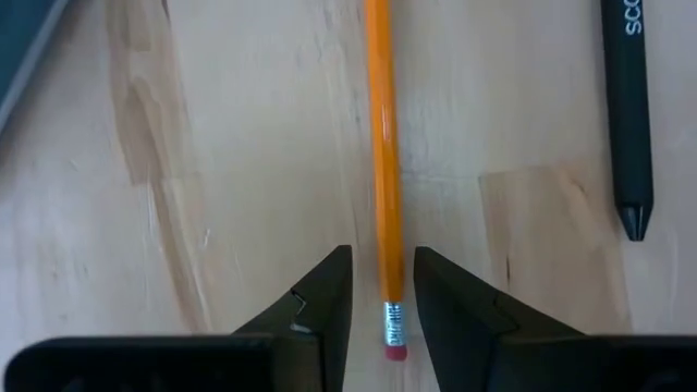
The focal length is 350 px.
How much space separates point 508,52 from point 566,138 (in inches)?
1.31

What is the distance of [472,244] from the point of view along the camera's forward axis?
114mm

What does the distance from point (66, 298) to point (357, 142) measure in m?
0.108

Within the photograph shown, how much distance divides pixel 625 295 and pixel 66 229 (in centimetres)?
18.4

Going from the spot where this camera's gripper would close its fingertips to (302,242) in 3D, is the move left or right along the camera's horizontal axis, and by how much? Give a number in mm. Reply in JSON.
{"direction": "left", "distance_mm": 26}

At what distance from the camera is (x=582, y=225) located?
11.4cm

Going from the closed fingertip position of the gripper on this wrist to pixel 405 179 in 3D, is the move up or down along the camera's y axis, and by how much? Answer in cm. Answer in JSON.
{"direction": "up", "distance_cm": 2.6}

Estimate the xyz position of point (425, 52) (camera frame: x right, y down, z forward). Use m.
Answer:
(0.023, -0.046, 0.110)

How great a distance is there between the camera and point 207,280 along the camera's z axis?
11.4 cm

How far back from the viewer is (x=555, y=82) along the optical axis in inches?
4.37

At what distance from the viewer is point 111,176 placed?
0.368 ft

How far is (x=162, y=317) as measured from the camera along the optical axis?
0.115 m

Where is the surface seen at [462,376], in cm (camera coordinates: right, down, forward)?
(2.2, 3.6, 7.1)

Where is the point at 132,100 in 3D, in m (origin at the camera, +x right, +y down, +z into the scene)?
(-0.070, -0.032, 0.111)

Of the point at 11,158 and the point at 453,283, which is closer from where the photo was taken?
the point at 453,283

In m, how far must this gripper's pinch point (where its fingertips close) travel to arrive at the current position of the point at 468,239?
0.029

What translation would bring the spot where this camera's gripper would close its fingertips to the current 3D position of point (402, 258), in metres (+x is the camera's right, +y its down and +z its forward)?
(0.006, -0.001, 0.002)

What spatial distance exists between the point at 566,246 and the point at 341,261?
0.249 ft

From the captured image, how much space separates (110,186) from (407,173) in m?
0.096

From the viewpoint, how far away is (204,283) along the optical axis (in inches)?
4.50

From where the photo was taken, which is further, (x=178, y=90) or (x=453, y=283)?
(x=178, y=90)

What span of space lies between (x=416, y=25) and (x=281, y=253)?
0.275 ft

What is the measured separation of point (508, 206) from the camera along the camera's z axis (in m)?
0.113

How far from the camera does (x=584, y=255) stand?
0.374 ft

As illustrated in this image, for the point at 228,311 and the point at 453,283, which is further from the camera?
the point at 228,311
